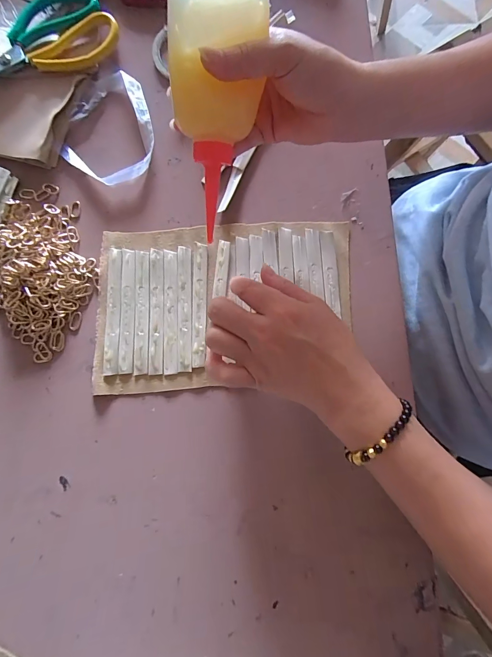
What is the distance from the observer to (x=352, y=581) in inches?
11.39

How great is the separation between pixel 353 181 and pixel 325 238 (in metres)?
0.068

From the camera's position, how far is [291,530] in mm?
296

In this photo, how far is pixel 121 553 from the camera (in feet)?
0.989

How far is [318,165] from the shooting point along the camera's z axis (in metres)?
0.312

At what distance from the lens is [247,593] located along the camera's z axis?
0.296 meters

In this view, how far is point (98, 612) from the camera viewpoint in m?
0.299

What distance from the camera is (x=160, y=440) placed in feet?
1.016

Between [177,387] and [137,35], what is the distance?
1.264 feet

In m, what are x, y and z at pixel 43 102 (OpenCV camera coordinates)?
(-0.216, -0.242, 0.321)

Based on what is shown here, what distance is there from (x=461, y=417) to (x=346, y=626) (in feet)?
0.619

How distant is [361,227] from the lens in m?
0.307

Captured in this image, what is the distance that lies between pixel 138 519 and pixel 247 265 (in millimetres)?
236

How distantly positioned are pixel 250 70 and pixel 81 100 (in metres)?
0.233

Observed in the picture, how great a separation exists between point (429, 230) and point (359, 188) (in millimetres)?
76

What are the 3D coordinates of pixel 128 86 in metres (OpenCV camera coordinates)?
(-0.124, -0.258, 0.317)

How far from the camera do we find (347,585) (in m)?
0.289

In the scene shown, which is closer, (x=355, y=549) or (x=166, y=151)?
(x=355, y=549)

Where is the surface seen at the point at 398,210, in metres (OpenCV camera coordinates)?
(0.170, -0.134, 0.349)
